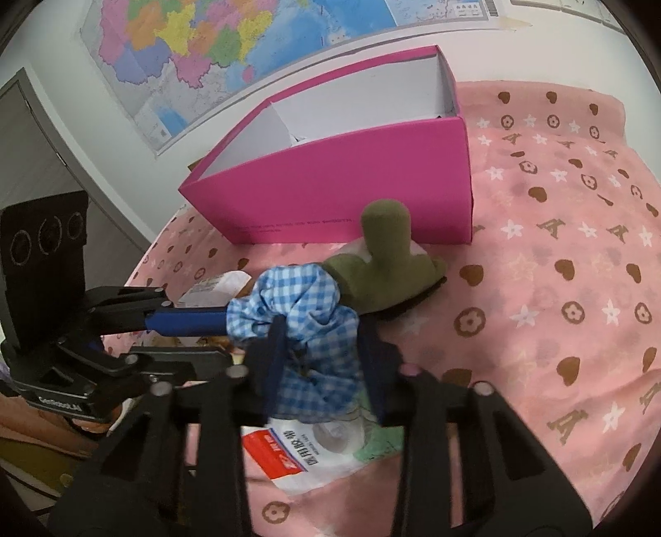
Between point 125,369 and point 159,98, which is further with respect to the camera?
point 159,98

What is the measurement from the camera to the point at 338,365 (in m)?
0.101

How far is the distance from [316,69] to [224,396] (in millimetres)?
435

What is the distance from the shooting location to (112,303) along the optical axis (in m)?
0.135

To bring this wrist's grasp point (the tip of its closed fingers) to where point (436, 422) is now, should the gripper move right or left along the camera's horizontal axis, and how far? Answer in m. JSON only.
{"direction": "right", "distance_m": 0.030}

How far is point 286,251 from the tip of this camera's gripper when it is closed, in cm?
14.7

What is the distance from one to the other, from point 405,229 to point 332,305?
2.17 inches

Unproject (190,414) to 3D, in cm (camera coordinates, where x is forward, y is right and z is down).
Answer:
(6.1, -4.1, 4.9)

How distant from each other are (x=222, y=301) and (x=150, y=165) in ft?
2.766

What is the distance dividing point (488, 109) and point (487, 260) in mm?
251

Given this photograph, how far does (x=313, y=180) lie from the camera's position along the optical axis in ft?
0.586

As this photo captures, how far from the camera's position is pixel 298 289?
0.115 m

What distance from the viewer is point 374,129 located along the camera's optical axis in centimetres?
12.7

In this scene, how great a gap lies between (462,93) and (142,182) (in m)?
1.130

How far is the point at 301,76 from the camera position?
34.5cm

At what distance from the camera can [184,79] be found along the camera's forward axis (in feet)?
1.309

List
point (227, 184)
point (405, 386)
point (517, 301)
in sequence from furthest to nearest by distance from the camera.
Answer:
point (227, 184)
point (517, 301)
point (405, 386)

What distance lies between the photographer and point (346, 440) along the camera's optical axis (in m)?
0.105

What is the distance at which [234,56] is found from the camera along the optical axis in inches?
13.10

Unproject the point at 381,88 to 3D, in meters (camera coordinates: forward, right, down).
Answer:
(0.295, 0.086, -0.241)

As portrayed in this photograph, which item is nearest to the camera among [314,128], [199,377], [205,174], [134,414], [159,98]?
[134,414]

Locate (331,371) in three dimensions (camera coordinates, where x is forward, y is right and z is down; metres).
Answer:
(0.103, 0.005, 0.049)

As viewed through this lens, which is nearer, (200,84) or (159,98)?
(200,84)

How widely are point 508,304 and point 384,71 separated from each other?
319 mm

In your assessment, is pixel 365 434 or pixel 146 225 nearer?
pixel 365 434

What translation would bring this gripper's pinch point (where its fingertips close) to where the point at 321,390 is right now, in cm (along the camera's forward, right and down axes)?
(-2.6, -0.1, 2.2)

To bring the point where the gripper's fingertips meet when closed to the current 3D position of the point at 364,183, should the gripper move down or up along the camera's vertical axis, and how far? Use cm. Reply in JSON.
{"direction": "up", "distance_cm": 8.7}
